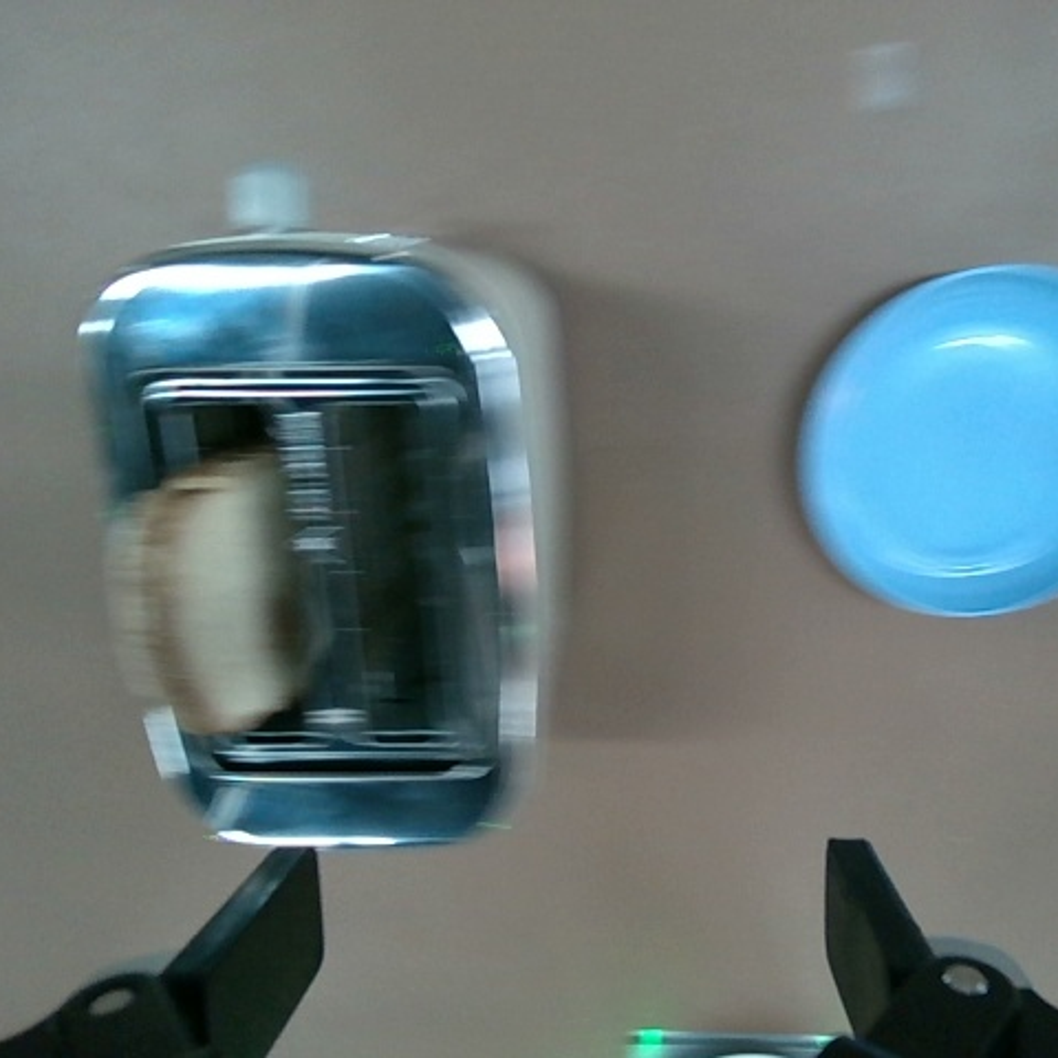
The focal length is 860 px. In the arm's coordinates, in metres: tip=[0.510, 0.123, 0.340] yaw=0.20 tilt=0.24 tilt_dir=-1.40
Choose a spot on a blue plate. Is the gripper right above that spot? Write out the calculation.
Blue plate: pixel (990, 428)
Where the gripper would land: (617, 452)
Gap right in the image ≈ 0.212 m
Gap up in the image ≈ 0.011 m
Image right, in the arm's axes = (cos(yaw), sin(yaw)) = (cos(0.20), sin(0.20)) = (0.980, 0.199)
Image up, in the arm's axes = (-sin(yaw), cos(yaw)) = (-0.199, 0.980)
Move = gap right × image right + gap up × image up = 0.212 × (0.980, 0.199) + 0.011 × (-0.199, 0.980) = (0.206, 0.053) m
New position = tip + move = (0.510, 0.123) + (0.206, 0.053) = (0.716, 0.176) m
Distance to move = √(0.206² + 0.053²) = 0.213 m
Lined up (within 0.02 m)? 0.213 ≥ 0.02, so no
